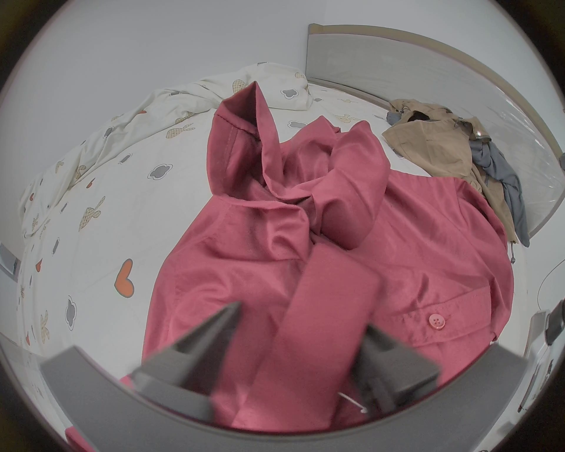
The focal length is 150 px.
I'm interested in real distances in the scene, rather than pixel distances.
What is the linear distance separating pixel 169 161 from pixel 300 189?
261 mm

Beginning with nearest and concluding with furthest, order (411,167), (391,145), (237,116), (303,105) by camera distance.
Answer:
(237,116), (411,167), (391,145), (303,105)

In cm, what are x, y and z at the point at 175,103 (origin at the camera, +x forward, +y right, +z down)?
(33.7, -34.0, -39.4)

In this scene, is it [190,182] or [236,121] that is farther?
[190,182]

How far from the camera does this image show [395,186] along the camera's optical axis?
0.507ft

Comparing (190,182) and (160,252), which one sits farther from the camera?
(190,182)

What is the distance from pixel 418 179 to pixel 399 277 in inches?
6.60

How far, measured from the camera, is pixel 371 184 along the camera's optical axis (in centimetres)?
10.7

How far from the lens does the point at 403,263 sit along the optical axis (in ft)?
0.39

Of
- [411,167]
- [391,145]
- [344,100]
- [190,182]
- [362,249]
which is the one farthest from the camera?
[344,100]

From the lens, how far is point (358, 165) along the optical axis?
0.11 metres

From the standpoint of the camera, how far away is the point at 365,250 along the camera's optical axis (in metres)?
0.13

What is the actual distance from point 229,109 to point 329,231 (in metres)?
0.12

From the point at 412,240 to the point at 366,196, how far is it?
0.09 m

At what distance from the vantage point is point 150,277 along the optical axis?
118mm

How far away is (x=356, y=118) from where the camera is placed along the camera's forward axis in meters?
0.35

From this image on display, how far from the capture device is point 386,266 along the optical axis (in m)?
0.12

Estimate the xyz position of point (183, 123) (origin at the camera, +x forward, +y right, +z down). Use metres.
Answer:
(0.335, -0.279, -0.294)

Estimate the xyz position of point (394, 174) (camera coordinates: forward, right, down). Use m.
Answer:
(0.181, 0.160, -0.075)

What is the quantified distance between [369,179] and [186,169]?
0.25 m

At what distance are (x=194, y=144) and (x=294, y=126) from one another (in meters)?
0.21

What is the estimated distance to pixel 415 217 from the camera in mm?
141

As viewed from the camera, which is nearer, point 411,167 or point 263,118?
point 263,118
